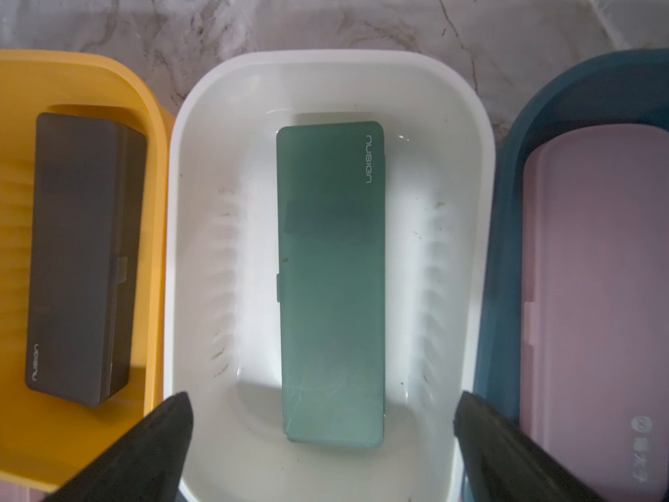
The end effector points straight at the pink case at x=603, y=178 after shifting 16 centimetres to the right and 5 centimetres up.
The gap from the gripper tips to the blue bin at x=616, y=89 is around 19 centimetres.
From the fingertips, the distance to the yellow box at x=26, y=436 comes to 23 centimetres.
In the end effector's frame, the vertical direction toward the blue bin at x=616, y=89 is up.
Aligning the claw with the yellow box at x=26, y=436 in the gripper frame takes 20 centimetres to the left and 10 centimetres down.
